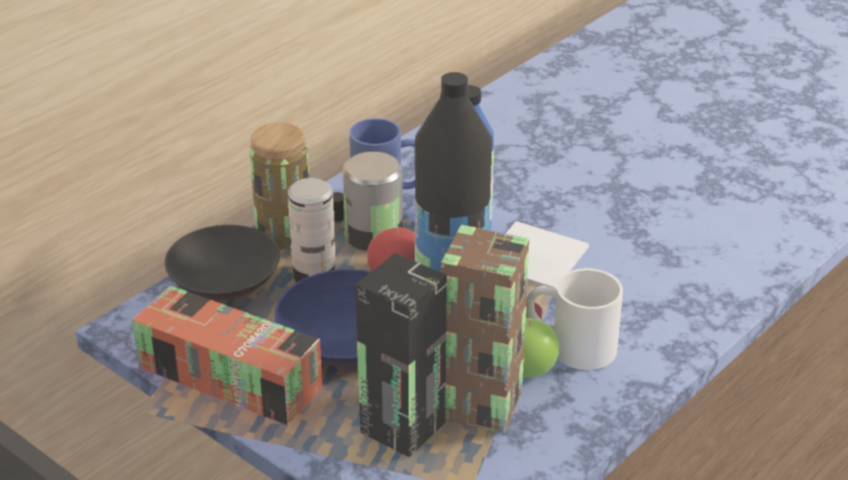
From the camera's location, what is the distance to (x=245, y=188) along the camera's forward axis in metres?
2.372

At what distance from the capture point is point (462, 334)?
1.581m

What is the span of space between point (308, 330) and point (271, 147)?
0.760 ft

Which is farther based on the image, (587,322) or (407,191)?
(407,191)

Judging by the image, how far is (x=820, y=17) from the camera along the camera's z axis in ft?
7.981

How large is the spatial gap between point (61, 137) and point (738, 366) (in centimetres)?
164.7

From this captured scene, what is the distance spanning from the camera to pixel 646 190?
2029 millimetres

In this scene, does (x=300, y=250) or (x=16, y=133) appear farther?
(x=16, y=133)

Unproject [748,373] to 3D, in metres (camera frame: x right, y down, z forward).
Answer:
(0.674, 0.277, 3.127)

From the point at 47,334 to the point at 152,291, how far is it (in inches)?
15.08

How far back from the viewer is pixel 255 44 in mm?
2258

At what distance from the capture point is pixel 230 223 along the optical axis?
2.377 m

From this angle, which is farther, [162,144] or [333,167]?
[333,167]

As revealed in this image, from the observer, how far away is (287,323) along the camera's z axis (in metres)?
1.766

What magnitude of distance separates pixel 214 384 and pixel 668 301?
0.560 meters

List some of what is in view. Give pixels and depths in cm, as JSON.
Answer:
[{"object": "bowl", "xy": [222, 261], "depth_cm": 189.2}]

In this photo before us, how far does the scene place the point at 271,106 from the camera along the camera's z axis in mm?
2342

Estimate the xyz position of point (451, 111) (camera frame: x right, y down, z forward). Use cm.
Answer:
(3.0, -14.1, 165.4)
